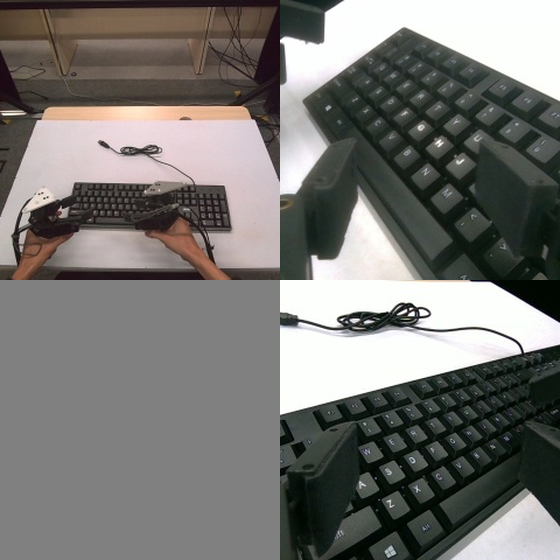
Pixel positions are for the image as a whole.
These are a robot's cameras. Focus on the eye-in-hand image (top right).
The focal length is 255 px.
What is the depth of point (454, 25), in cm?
26.8
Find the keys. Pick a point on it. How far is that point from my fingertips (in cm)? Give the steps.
Where the fingertips would meet: at (413, 154), depth ≈ 11.2 cm
Keys: at (439, 140), depth ≈ 16.1 cm
Ahead = object depth − fingertip depth = 16.1 − 11.2 = 4.9 cm
Right of the fingertips ≈ 2.0 cm
Down from the fingertips ≈ -0.6 cm
Total distance = √(ahead² + right² + down²) = √(4.9² + 2.0² + (-0.6)²) = 5.3 cm
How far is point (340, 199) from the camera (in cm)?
7.2
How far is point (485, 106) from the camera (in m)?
0.17
